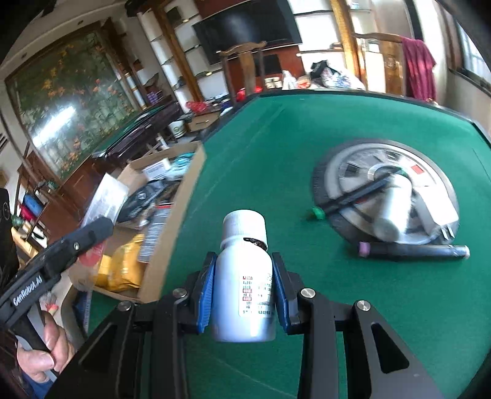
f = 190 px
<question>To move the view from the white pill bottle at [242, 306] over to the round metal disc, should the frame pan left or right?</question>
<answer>right</answer>
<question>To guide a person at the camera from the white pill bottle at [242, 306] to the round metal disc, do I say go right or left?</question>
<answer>right</answer>
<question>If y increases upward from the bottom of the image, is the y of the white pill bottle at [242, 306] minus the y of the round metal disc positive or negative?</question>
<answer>negative</answer>
